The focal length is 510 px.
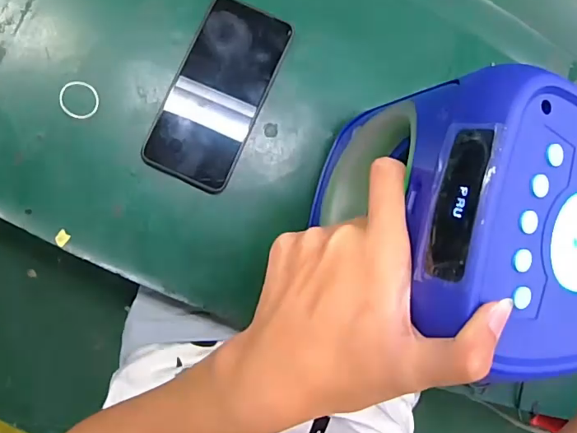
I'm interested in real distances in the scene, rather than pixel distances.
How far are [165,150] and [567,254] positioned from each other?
31.8 cm

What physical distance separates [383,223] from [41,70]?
0.337 metres

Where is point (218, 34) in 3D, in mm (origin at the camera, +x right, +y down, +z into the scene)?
(-61, -158, 418)

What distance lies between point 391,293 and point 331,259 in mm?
34

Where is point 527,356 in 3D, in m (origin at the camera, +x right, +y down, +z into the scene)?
(0.121, 0.073, 0.229)

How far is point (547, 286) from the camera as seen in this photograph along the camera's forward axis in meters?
0.228

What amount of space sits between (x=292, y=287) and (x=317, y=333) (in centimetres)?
2.8

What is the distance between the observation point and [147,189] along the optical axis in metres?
0.424

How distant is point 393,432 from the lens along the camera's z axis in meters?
0.518

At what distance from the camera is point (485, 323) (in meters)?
0.201

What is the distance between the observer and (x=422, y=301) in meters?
0.234

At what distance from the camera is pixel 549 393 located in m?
0.516

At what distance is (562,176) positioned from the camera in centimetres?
22.5

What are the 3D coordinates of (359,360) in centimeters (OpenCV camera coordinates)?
(3.4, 6.9, 23.3)

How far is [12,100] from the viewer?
15.65 inches

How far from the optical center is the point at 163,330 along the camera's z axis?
0.589 metres
